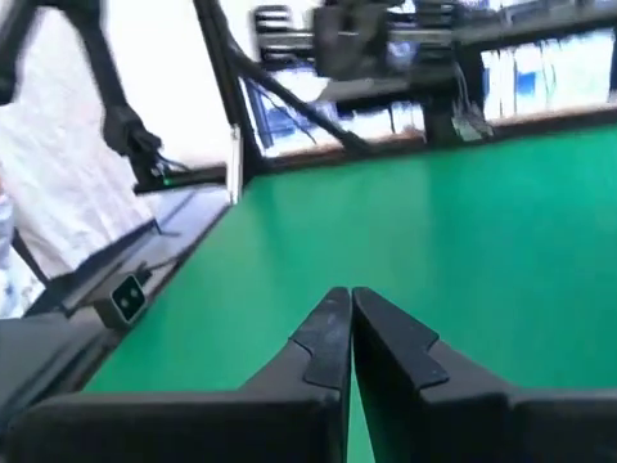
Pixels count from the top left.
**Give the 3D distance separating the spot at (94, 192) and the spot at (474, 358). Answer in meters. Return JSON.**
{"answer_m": 2.665}

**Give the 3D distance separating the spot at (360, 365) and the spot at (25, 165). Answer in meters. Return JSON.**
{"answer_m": 2.651}

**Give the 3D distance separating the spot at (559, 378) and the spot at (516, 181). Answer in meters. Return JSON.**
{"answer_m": 0.345}

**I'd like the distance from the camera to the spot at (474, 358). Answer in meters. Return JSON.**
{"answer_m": 0.321}

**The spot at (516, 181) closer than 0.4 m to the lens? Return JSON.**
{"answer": false}

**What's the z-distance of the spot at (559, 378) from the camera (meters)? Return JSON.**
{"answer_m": 0.289}

